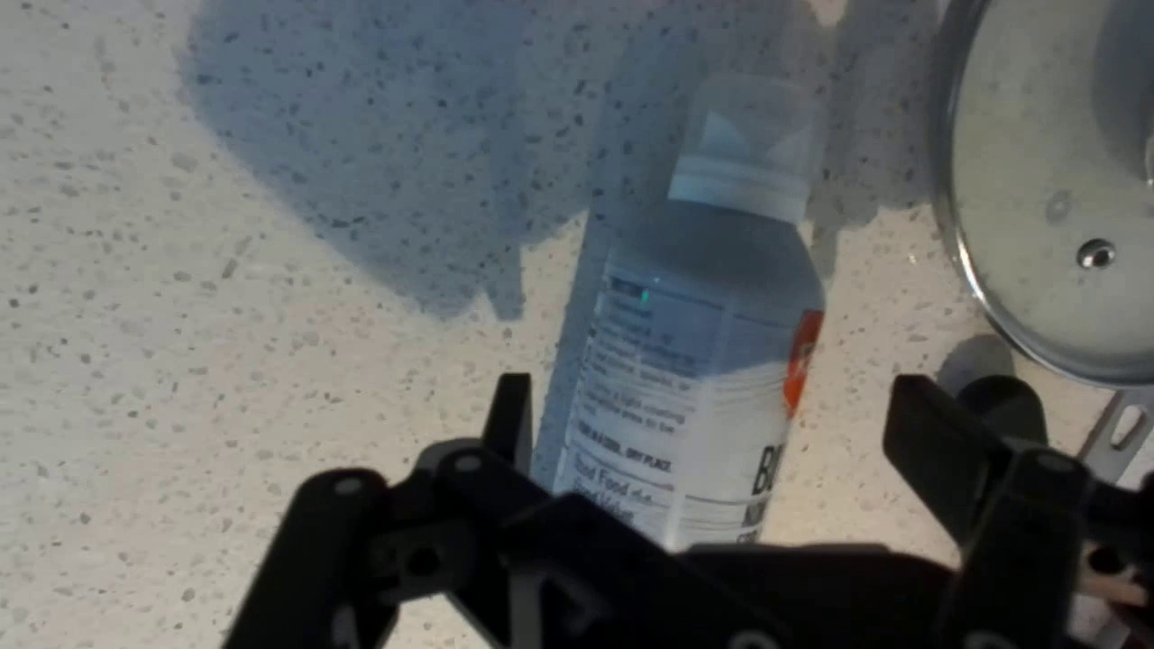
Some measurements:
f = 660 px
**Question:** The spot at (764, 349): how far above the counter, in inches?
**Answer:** It's 2.3 inches up.

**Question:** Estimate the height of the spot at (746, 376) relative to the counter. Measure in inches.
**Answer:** Its height is 2.3 inches.

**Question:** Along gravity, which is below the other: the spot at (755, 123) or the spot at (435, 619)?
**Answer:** It's the spot at (435, 619).

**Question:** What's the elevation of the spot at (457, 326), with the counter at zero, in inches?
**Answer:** Its height is 0.0 inches.

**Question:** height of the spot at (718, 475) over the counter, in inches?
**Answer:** Its height is 2.3 inches.

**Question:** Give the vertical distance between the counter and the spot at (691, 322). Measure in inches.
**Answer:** It's 2.2 inches up.

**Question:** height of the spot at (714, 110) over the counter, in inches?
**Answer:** Its height is 1.0 inches.

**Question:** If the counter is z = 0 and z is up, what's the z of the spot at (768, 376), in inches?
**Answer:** Its height is 2.2 inches.

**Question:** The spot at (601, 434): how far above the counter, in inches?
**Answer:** Its height is 1.8 inches.

